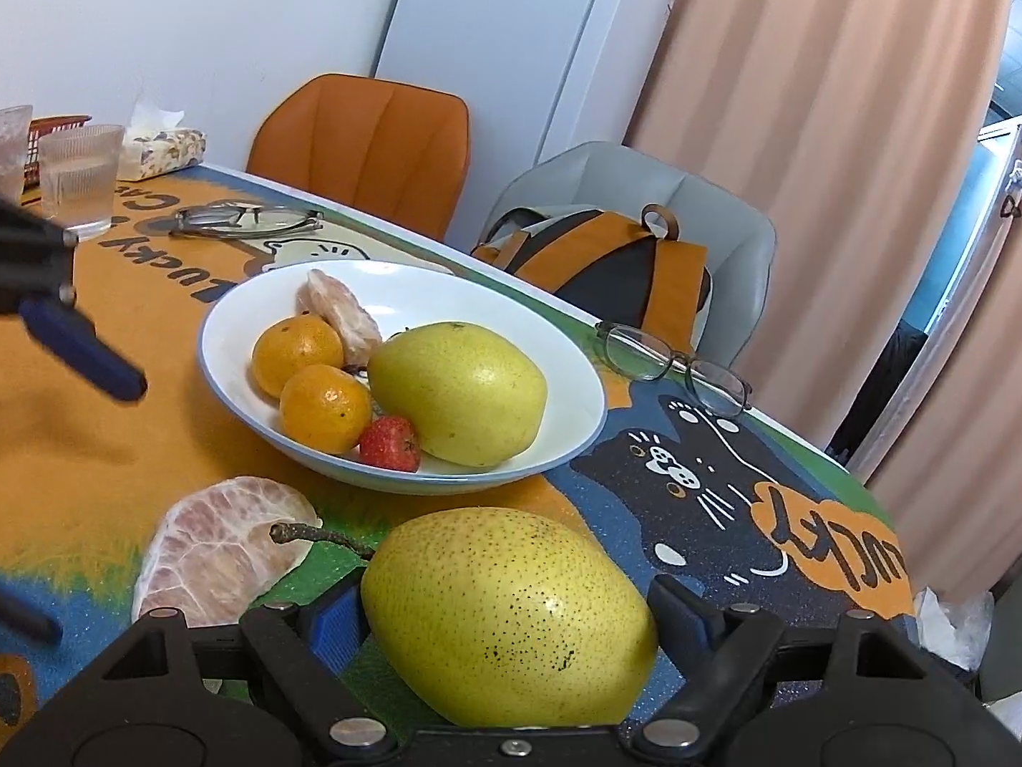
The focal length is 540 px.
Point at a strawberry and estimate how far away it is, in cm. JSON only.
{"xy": [391, 443], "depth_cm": 20.7}
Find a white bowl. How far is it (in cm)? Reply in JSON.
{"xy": [572, 379], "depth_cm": 28.7}
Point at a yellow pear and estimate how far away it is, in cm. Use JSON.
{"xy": [508, 615], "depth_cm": 10.6}
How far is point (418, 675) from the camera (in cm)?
11.0
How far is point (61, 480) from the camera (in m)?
0.165
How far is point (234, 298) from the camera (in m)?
0.243
